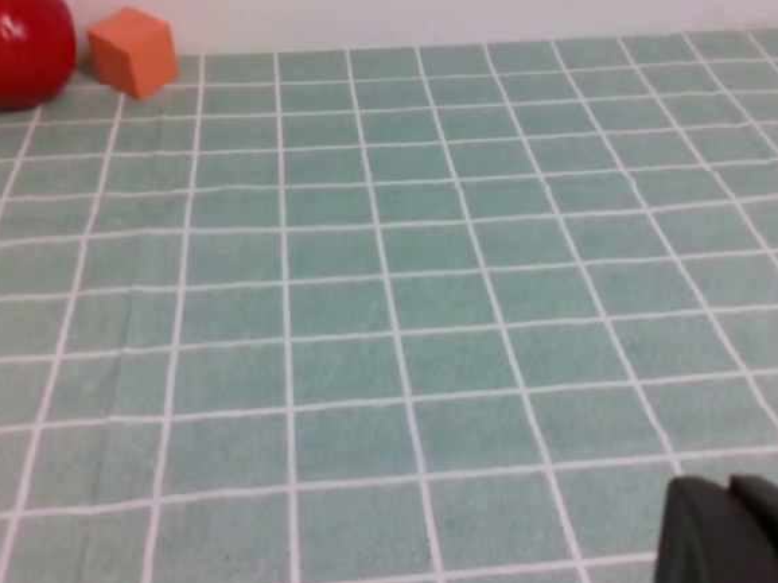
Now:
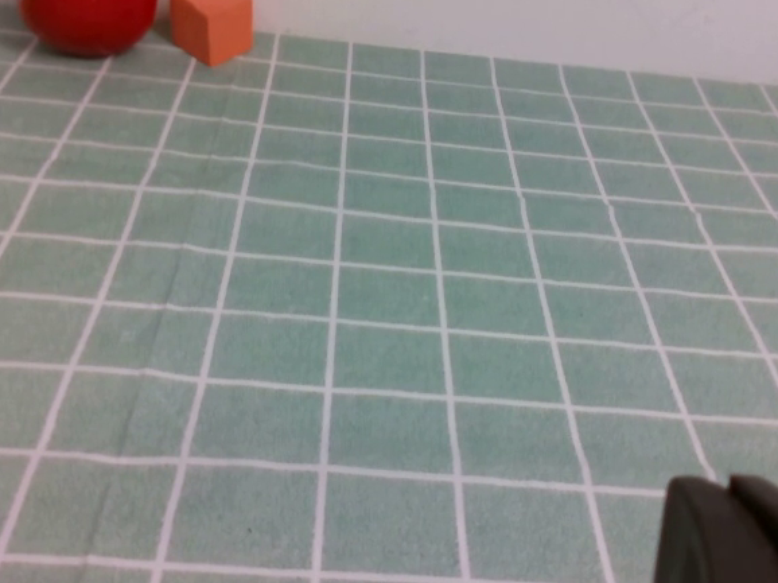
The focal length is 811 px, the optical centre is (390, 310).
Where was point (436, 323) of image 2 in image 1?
[388, 327]
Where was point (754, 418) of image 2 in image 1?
[700, 373]
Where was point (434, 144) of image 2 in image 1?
[368, 146]
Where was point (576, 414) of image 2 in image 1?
[531, 396]
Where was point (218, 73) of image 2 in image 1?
[148, 105]
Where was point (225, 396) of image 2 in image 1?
[191, 431]
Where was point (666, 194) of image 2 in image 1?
[600, 162]
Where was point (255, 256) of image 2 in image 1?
[205, 287]
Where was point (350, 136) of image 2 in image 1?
[286, 151]
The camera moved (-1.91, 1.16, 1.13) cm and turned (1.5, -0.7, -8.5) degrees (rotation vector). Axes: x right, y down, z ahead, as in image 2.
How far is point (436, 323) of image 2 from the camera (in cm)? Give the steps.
Same point in image 1: (388, 327)
Lens distortion: small
With the camera's turn undone = (388, 327) rotated by (-1.5, 0.7, 8.5) degrees = (394, 348)
Shift in x = 394 - 436 = -42 px
Pixels from centre = 394 - 390 = 4 px
Depth = (focal length * move right - pixels from centre * move ahead) / shift = (811 * (-1.91) - 4 * 1.13) / (-42) = (-1549.01 - 4.52) / (-42) = -1553.53 / (-42) = 37.0 cm
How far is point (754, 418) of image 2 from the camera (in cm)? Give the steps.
Same point in image 1: (700, 373)
Lens distortion: small
With the camera's turn undone = (700, 373) rotated by (-1.5, 0.7, 8.5) degrees = (698, 441)
Shift in x = 698 - 754 = -56 px
Pixels from centre = 698 - 390 = 308 px
Depth = (focal length * move right - pixels from centre * move ahead) / shift = (811 * (-1.91) - 308 * 1.13) / (-56) = (-1549.01 - 348.04) / (-56) = -1897.05 / (-56) = 33.9 cm
